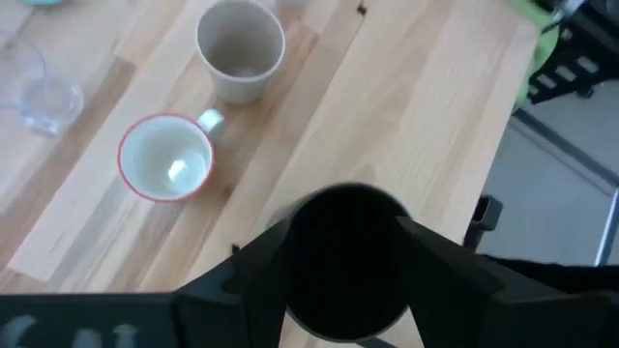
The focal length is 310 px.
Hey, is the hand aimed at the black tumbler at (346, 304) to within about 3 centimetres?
No.
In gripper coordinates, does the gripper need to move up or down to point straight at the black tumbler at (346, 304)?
Down.
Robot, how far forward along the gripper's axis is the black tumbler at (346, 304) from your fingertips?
About 2.9 centimetres.
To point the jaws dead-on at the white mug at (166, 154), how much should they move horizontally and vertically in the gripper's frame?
15.1 centimetres to the left, 2.6 centimetres down.
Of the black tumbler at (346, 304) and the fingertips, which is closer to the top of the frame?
The fingertips.
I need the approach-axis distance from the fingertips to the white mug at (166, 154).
About 19.2 centimetres.
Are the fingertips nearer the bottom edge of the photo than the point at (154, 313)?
No.
